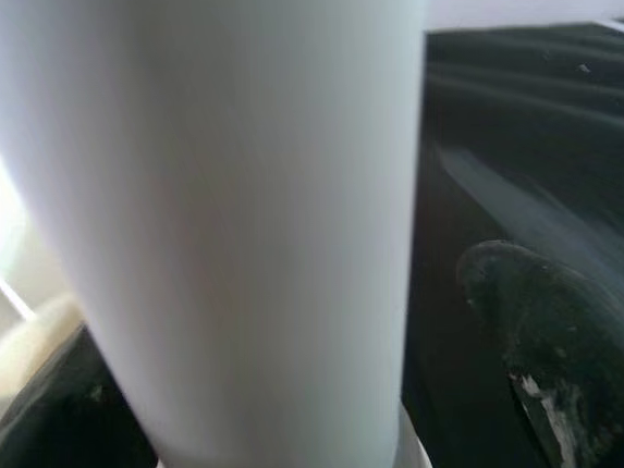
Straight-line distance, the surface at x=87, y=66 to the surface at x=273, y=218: 2.4 centimetres.
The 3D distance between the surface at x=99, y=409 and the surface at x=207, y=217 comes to 3.5 centimetres.
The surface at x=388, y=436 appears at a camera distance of 7.2 centimetres.
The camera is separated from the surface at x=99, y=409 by 6.1 centimetres.
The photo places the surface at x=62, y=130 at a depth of 4.4 centimetres.
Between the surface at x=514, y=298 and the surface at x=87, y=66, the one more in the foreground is the surface at x=87, y=66.
